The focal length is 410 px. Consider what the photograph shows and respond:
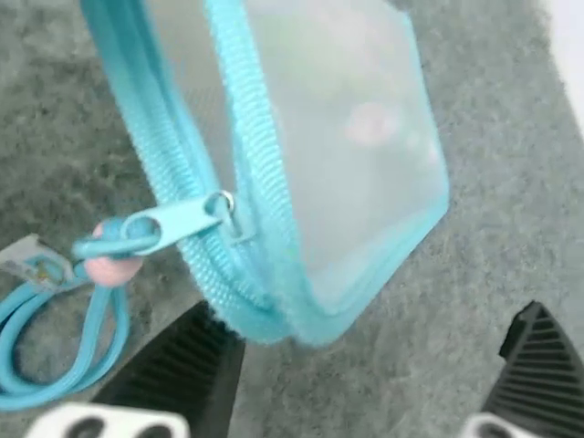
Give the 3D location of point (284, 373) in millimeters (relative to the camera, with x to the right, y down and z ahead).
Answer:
(-9, 80, 215)

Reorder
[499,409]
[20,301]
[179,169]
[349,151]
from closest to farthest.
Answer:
[499,409], [179,169], [20,301], [349,151]

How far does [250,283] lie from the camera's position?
10.9 cm

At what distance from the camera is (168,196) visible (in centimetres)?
10.3

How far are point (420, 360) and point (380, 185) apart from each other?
11.1 centimetres

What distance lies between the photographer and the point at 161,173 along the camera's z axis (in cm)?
10.2

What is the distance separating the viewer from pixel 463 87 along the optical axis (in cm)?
30.0

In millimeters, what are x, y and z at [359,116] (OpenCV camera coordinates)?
(35, -62, 246)

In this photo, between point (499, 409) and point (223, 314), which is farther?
point (223, 314)

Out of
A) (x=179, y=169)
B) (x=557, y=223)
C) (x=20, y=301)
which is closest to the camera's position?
(x=179, y=169)

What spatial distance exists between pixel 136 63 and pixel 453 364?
252mm

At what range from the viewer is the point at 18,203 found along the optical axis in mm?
173

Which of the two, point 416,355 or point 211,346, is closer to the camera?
point 211,346

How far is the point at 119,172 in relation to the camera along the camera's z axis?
191 mm

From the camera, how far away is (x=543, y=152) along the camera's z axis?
0.332 meters

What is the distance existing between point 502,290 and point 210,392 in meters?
0.261

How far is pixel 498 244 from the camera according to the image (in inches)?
11.69

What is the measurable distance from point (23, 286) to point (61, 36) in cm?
11.2

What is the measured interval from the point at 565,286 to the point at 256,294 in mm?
309

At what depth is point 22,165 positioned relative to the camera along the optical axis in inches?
6.89

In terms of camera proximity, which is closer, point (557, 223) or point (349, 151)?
point (349, 151)

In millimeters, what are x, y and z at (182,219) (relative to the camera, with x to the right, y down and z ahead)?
(-28, 0, 98)

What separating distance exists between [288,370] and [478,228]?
6.57 inches
